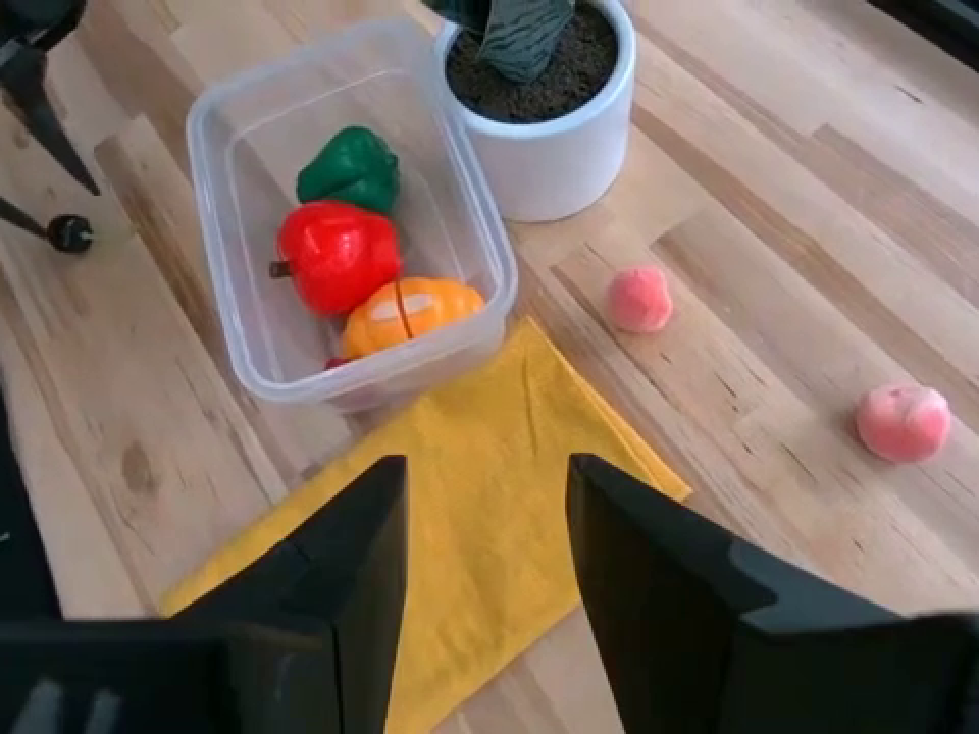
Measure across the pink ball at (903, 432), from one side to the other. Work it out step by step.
True size ≈ 3.1 cm
Edges: (903, 386), (903, 461)
Apparent size = 461 - 386 = 75 px
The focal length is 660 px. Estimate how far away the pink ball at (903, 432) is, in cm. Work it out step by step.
Distance = focal length * true size / apparent size = 660 * 3.1 / 75 = 27.3 cm
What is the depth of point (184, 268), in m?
0.396
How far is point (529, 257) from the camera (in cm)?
35.3
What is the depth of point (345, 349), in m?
0.334
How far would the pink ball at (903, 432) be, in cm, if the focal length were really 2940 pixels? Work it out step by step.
Distance = focal length * true size / apparent size = 2940 * 3.1 / 75 = 121.5 cm
